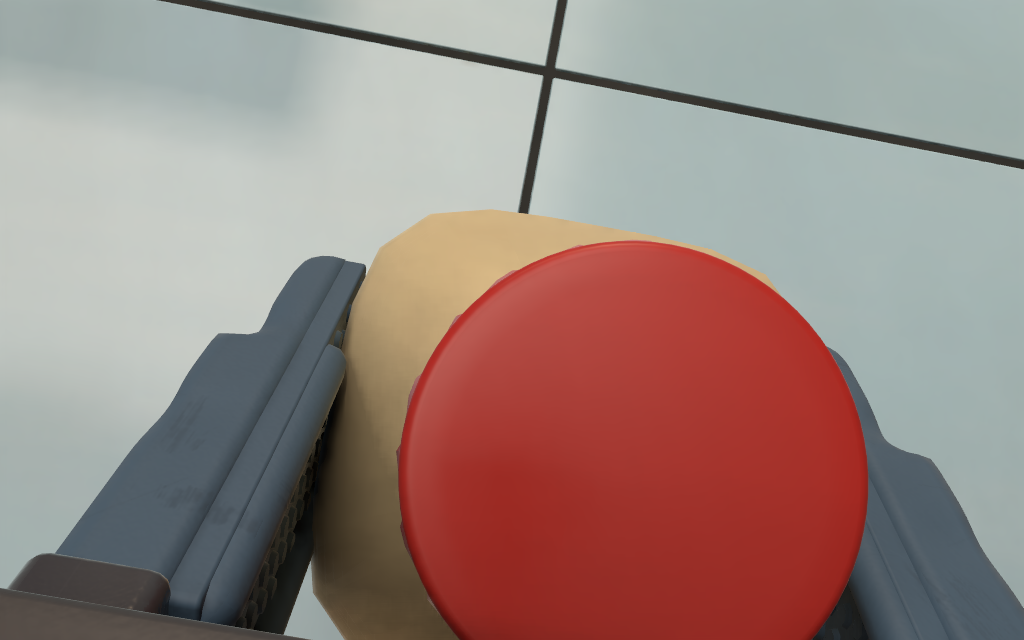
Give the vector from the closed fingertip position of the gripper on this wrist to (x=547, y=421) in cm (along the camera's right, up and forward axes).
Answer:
(-0.5, 0.1, -8.0)

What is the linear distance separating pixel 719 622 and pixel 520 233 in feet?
0.207

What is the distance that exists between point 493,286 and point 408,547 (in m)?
0.022

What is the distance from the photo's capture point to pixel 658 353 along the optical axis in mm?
74

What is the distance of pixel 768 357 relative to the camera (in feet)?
0.245

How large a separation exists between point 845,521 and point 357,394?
6.5 centimetres

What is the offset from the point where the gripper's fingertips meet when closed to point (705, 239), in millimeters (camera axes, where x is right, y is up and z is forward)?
(50, 33, 119)

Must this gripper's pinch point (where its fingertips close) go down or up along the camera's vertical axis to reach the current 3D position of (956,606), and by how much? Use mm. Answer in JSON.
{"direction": "down", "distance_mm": 21}

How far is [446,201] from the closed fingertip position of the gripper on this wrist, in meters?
0.128

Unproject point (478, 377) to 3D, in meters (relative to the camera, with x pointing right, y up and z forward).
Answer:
(-0.003, -0.005, 0.073)

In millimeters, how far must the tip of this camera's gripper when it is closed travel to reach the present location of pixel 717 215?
138

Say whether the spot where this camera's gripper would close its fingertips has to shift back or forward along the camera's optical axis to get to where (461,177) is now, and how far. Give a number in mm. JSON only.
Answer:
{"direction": "forward", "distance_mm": 118}

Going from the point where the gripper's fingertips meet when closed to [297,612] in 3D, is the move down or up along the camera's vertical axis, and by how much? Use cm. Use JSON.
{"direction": "down", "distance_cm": 7.3}

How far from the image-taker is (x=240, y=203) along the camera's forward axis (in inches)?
10.49

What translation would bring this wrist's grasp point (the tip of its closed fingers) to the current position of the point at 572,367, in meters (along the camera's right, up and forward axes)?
(-0.003, 0.005, -0.079)

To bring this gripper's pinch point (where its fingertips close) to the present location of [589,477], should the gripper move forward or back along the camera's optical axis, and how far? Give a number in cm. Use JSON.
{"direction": "back", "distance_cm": 8.0}

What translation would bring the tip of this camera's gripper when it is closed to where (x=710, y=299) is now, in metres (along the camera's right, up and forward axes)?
(0.008, 0.011, -0.078)

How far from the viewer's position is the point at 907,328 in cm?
27.2

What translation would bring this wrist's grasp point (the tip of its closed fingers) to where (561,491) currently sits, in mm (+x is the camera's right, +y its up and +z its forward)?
(-4, -5, -81)

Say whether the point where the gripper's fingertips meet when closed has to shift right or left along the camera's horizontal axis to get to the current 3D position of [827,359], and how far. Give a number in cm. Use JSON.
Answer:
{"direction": "right", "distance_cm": 1.8}
